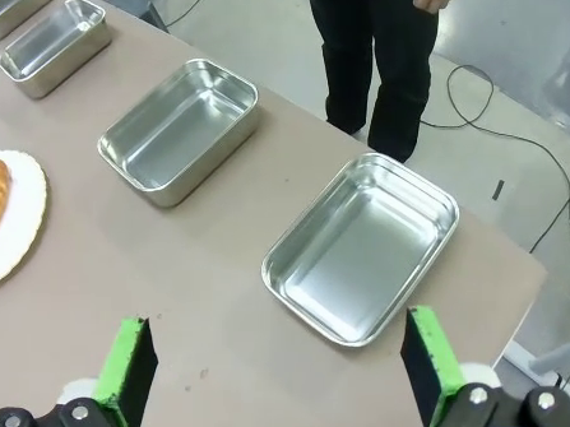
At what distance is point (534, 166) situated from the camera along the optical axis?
1.507 meters

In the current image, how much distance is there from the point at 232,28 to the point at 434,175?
1.166 meters

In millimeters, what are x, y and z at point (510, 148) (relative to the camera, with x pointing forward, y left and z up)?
(1555, -837, 232)

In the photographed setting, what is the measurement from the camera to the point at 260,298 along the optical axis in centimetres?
47.2

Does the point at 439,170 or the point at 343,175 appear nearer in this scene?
the point at 343,175

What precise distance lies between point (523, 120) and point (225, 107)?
1450mm

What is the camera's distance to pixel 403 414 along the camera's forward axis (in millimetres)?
402

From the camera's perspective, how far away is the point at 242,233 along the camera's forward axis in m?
0.508

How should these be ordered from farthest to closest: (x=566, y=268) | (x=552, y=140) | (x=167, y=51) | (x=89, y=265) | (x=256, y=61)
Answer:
(x=256, y=61) → (x=552, y=140) → (x=566, y=268) → (x=167, y=51) → (x=89, y=265)

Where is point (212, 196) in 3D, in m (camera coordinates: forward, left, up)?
(0.535, 0.085, 0.019)

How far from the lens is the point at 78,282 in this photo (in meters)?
0.500

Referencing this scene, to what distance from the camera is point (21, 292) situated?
50.0cm

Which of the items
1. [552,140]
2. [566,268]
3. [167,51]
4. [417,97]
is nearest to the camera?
[167,51]

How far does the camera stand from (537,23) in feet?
6.064

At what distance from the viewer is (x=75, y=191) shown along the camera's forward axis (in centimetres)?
56.1

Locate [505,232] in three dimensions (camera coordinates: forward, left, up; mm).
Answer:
(1408, -731, -67)

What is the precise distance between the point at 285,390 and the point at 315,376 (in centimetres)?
3.3

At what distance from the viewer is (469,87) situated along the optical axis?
1.707 meters

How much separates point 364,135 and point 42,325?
1344 millimetres

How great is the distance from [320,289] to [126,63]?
18.27 inches

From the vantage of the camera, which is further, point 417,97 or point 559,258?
point 559,258

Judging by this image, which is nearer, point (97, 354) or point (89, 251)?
point (97, 354)

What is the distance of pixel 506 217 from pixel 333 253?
3.845 ft
